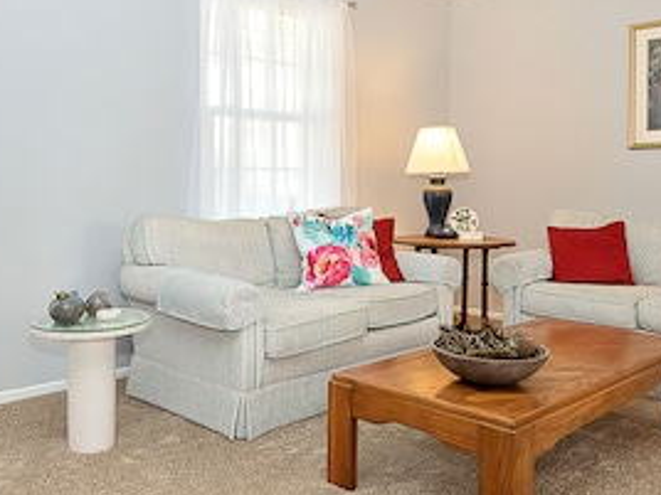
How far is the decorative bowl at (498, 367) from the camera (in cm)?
227.5
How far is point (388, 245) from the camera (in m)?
4.17
